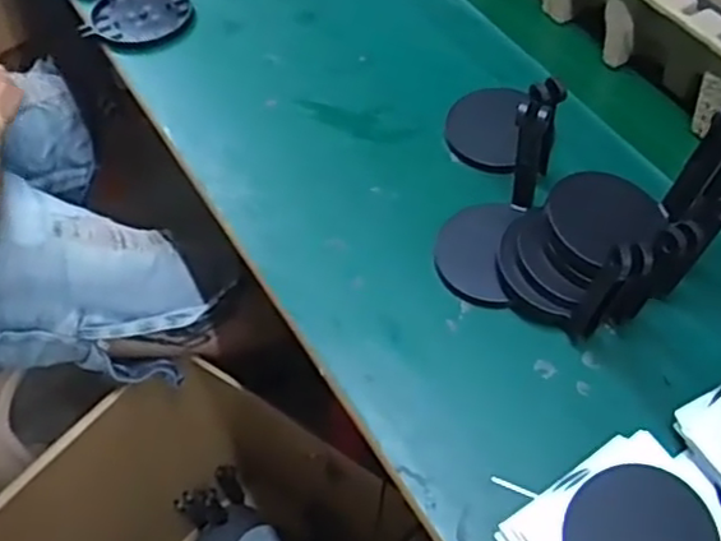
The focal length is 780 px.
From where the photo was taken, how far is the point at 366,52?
80.1 cm

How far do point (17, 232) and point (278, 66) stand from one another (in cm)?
34.0

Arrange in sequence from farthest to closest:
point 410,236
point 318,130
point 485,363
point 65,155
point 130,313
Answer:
1. point 65,155
2. point 130,313
3. point 318,130
4. point 410,236
5. point 485,363

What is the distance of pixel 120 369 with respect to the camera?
3.065 feet

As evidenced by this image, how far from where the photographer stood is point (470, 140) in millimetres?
704

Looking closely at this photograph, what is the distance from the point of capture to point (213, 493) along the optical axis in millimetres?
1240

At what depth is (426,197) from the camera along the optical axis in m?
0.670

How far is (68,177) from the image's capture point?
3.829ft

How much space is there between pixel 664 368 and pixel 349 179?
30.8 cm

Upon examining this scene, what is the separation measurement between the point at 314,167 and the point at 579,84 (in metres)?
0.304

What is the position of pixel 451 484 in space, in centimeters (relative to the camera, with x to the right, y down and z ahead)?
(6.3, 14.6, 53.0)

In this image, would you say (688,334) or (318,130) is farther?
(318,130)

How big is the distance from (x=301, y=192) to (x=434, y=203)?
0.382 ft

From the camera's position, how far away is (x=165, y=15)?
2.789ft

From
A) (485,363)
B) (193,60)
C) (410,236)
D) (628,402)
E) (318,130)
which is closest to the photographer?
(628,402)

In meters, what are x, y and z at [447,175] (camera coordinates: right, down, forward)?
(0.078, -0.085, 0.687)

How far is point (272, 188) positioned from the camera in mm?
700

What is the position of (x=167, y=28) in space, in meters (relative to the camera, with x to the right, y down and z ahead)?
(-0.195, -0.250, 0.838)

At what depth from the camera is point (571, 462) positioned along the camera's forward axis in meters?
0.513

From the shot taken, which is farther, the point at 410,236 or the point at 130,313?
the point at 130,313

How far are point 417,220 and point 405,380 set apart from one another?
0.145 m

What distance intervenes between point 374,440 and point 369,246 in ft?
0.549

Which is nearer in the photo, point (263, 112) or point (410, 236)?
point (410, 236)
